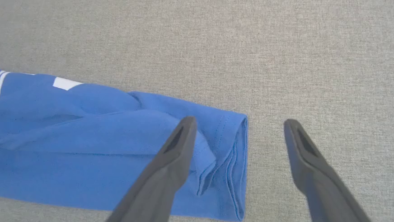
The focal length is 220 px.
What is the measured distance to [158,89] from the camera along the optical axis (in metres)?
0.23

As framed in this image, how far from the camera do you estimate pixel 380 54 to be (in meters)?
0.18

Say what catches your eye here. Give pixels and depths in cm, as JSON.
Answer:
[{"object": "hem", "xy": [238, 167], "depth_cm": 18.6}]

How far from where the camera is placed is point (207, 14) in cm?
23.9

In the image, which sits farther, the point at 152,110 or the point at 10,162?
the point at 10,162

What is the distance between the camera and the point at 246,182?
18.8 centimetres

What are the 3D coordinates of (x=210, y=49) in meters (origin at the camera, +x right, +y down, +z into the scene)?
(0.014, -0.062, 0.226)

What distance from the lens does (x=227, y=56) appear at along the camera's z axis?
218 millimetres

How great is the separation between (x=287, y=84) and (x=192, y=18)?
127mm

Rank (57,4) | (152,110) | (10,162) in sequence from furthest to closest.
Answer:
1. (57,4)
2. (10,162)
3. (152,110)

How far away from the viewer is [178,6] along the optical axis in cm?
25.3

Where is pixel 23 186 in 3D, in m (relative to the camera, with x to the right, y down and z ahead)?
(-0.175, 0.077, 0.252)

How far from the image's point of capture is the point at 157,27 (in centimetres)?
25.3

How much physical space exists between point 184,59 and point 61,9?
19.5cm

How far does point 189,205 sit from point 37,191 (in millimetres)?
161

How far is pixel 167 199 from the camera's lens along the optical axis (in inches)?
3.02

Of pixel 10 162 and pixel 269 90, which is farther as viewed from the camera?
pixel 10 162

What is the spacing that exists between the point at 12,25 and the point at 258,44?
13.13 inches
